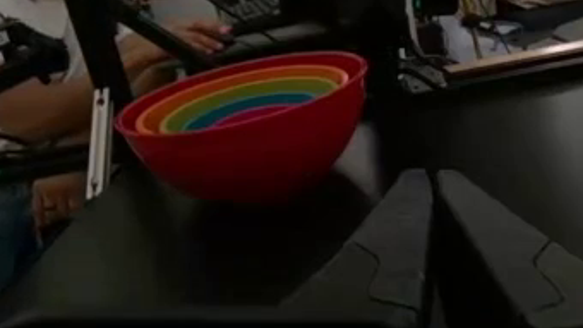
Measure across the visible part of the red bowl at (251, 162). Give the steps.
True span ≈ 20.1 cm
Edges: (140, 156), (360, 112)
Span in the image = √((360 - 140)² + (156 - 112)²) = 224 px
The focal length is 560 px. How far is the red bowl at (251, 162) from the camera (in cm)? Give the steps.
Distance from the camera = focal length · true span / span in the image = 560 · 20.1 / 224 = 50.2 cm
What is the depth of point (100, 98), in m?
0.704
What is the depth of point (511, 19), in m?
2.701
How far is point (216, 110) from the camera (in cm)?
63.6
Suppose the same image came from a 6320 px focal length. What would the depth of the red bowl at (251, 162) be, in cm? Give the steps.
Distance from the camera = focal length · true span / span in the image = 6320 · 20.1 / 224 = 567.1 cm
